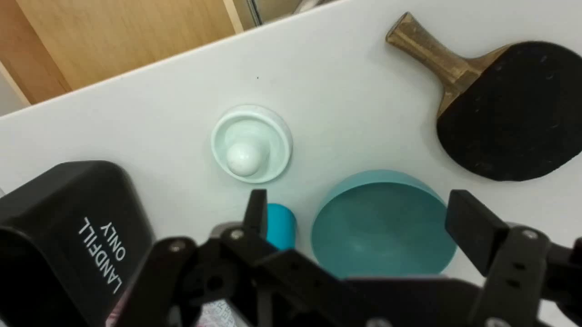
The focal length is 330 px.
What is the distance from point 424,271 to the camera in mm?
421

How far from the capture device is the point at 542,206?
1.393 feet

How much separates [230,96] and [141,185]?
0.205 meters

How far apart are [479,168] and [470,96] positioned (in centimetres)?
9.1

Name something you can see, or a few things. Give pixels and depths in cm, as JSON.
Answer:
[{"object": "paddle", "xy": [505, 114], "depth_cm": 36.3}, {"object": "cup", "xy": [280, 222], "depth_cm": 44.4}, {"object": "black bin", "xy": [95, 213], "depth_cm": 41.5}, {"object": "blue bowl", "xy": [381, 222], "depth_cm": 46.5}]

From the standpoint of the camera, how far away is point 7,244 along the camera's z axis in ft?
1.519

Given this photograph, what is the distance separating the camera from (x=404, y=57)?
36.1 centimetres

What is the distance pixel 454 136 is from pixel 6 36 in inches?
26.48

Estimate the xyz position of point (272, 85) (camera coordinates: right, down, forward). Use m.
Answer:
(-0.025, -0.094, 0.395)

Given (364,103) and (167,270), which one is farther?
(364,103)

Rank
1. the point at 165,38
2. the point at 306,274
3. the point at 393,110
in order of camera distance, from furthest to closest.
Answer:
the point at 165,38 → the point at 393,110 → the point at 306,274

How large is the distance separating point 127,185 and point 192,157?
4.43 inches

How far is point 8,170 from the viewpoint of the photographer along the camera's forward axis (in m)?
0.513

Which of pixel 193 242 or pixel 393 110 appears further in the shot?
pixel 393 110

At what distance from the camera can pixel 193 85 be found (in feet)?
1.336

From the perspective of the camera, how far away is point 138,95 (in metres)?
0.423

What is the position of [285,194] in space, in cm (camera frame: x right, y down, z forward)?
(-1.1, 4.2, 46.6)

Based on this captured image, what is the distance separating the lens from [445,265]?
397 mm
